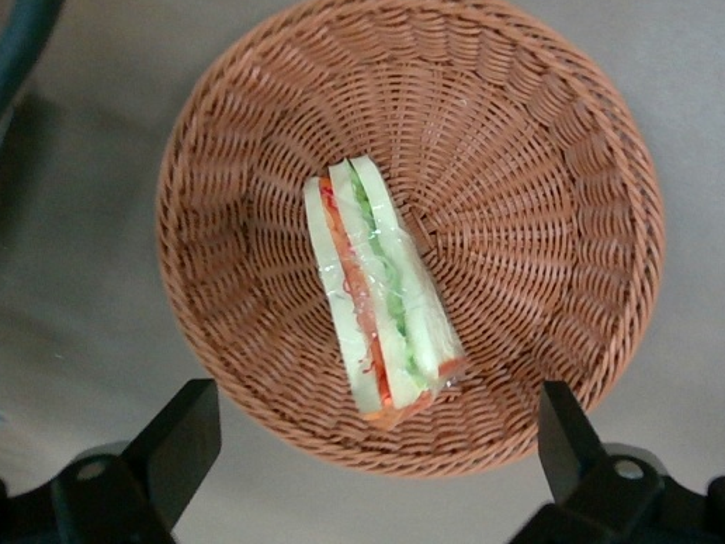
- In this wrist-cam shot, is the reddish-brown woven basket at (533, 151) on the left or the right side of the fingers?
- Right
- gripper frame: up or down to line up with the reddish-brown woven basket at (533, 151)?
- Up
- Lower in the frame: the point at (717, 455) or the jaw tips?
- The point at (717, 455)
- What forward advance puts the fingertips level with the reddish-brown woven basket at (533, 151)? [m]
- Around 0.179 meters
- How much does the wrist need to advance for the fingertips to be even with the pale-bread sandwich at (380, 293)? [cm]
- Around 11.3 centimeters
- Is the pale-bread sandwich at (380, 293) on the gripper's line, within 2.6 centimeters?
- Yes
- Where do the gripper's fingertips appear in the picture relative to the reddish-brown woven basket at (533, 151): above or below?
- Below
